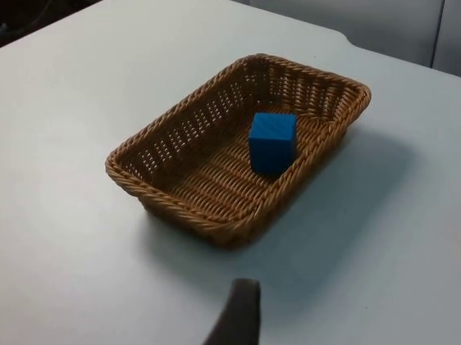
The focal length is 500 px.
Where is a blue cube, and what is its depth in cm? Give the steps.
Pixel: (273, 141)
Edge pixels: (272, 113), (272, 176)
Size in pixels = 176 - 113 = 63 px
Actual size: about 7.5 cm
Distance from the camera = focal length * actual size / size in pixels = 500 * 7.5 / 63 = 59.5 cm
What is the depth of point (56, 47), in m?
0.90
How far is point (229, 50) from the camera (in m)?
0.86
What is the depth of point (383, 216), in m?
0.55
